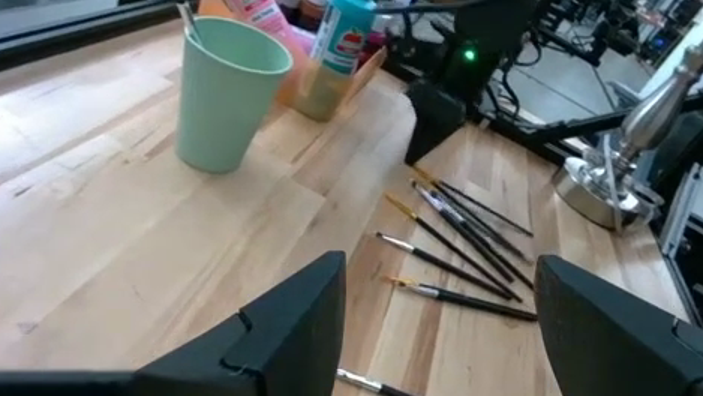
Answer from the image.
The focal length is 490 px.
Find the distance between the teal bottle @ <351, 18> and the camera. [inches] 19
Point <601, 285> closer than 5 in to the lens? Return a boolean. true
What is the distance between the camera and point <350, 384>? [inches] 12
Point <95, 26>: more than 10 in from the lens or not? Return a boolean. true
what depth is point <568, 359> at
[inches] 3
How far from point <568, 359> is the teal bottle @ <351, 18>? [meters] 0.46
